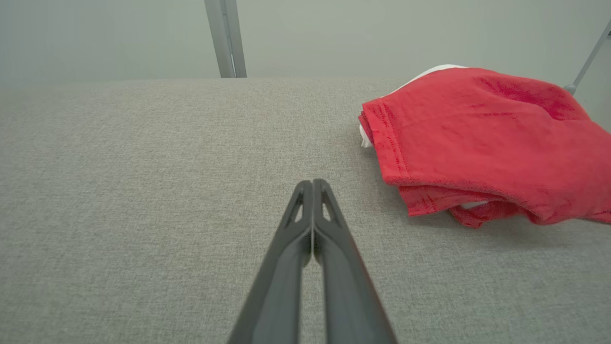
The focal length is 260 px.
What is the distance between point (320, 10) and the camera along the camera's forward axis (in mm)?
605

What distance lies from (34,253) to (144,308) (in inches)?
3.94

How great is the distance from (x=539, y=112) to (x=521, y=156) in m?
0.040

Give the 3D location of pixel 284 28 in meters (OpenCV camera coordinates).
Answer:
(-0.052, -0.355, 0.635)

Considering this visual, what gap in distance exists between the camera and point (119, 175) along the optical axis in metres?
0.228

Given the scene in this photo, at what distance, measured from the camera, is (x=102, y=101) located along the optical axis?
333 millimetres

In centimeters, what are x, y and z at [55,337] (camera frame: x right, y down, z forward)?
(-13.6, 9.0, 13.4)

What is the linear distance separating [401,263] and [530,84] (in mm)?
173

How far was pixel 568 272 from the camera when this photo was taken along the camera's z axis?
17.5 centimetres

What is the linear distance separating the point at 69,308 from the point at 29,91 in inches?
15.71

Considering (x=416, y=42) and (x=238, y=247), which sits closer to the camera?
(x=238, y=247)

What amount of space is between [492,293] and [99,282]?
9.73 inches

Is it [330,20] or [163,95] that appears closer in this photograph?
[163,95]

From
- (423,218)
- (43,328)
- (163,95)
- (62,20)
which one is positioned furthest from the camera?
(62,20)

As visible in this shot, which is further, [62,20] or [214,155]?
[62,20]

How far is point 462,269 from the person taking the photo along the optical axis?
176mm

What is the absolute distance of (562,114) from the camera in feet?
0.634

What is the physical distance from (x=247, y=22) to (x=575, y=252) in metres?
0.702

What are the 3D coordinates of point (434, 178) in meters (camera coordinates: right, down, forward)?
(0.086, 0.004, 0.176)

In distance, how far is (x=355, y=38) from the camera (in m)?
0.646

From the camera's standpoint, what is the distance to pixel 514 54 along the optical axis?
26.07 inches

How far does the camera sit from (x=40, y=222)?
19.2cm

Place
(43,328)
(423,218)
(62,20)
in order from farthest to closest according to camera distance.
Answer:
(62,20)
(423,218)
(43,328)
